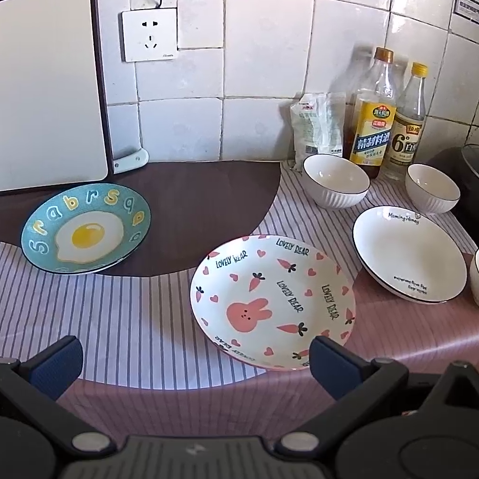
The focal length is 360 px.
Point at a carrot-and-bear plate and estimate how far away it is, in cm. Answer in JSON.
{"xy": [264, 294], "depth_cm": 43.9}
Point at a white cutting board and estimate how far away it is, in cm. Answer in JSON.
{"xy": [26, 50], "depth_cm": 45.7}
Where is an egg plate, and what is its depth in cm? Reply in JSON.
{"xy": [89, 227], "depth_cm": 53.2}
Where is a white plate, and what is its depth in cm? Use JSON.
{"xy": [404, 251], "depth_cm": 49.5}
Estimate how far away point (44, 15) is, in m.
0.425
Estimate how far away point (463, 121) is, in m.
0.605
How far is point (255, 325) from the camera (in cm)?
40.8
